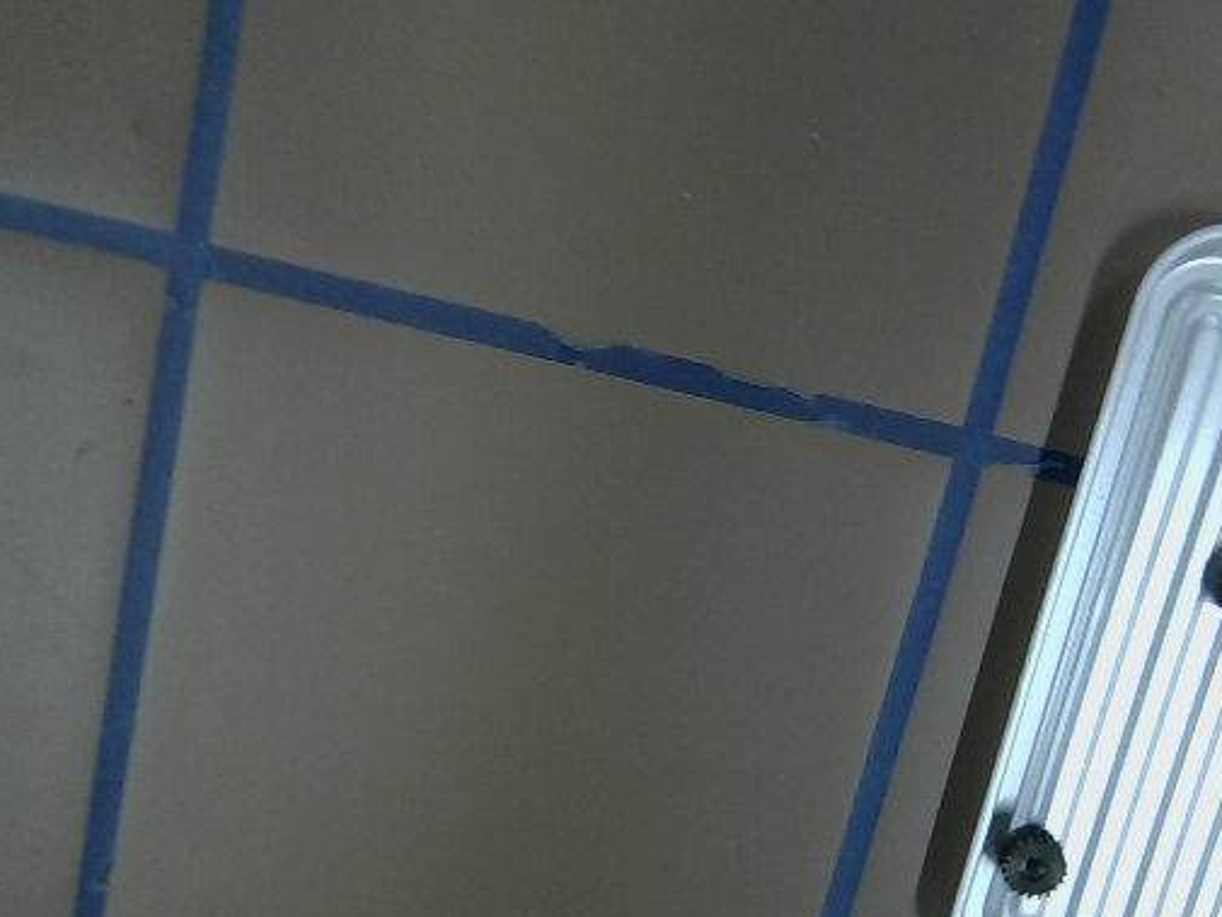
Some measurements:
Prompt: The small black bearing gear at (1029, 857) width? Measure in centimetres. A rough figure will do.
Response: 2 cm

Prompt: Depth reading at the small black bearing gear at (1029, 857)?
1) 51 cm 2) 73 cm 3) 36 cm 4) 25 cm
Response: 3)

